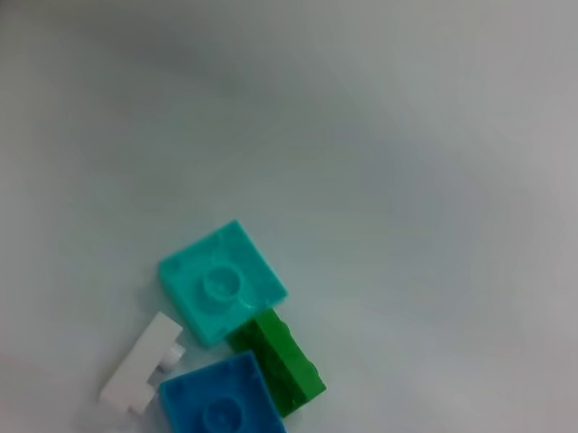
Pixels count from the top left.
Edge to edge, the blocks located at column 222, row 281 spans 0.034 meters.
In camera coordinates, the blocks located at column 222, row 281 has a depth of 0.237 meters.
